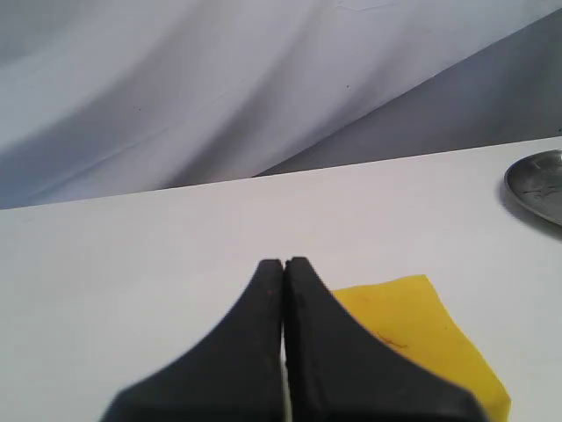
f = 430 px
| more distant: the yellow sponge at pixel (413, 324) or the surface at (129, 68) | the surface at (129, 68) |
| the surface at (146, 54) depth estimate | 62.6 centimeters |
